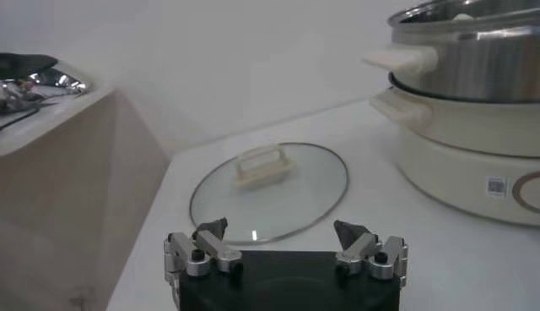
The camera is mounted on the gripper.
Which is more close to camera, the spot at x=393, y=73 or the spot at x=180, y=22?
The spot at x=393, y=73 is closest.
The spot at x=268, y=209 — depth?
I'd say 16.9 inches.
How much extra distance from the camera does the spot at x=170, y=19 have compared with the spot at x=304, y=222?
by 8.0 inches
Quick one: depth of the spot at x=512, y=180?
Estimated at 10.7 inches.
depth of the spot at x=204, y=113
Around 27.4 inches.
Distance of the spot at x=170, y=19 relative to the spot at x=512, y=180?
It comes to 25.2 inches.
